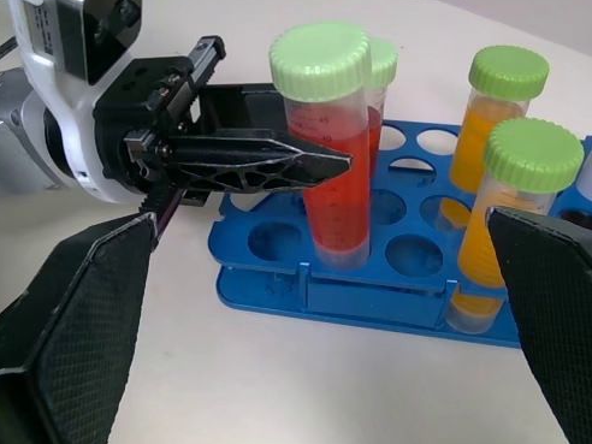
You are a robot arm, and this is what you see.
Input: What's the camera depth reading for the orange tube at (489, 108)?
Output: 9.1 in
Input: Point to a yellow tube, then give the depth in inches.
Output: (501, 197), 7.4 in
Input: is there a blue rack here
True or false?
Output: true
Input: Looking at this photo, what's the depth of the spot at pixel (128, 159)?
Output: 7.4 in
Input: Tell me how far into the scene the spot at pixel (72, 327) sits, measured from the camera.
Output: 2.5 in
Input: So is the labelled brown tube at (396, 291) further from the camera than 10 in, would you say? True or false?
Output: can't see any labelled brown tube
